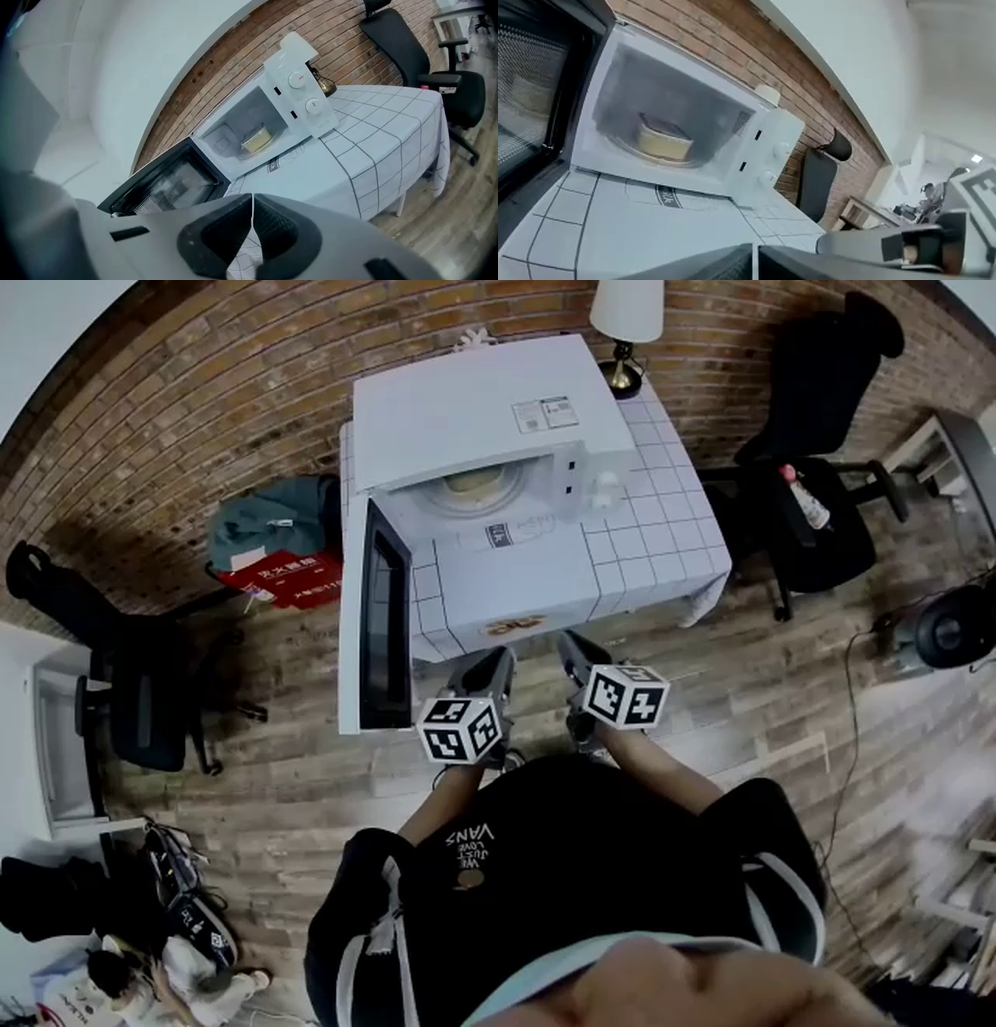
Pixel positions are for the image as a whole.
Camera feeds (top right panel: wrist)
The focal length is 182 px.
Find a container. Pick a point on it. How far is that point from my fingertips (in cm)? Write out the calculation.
Where the fingertips would meet: at (761, 239), depth ≈ 11.0 cm
Container: at (664, 136), depth ≈ 34.7 cm
Ahead = object depth - fingertip depth = 34.7 - 11.0 = 23.7 cm
Right of the fingertips ≈ -17.7 cm
Down from the fingertips ≈ -9.2 cm
Total distance = √(ahead² + right² + down²) = √(23.7² + (-17.7)² + (-9.2)²) = 31.0 cm
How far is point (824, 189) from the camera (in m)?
1.292
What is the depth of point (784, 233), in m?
0.416
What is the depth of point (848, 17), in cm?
82.1
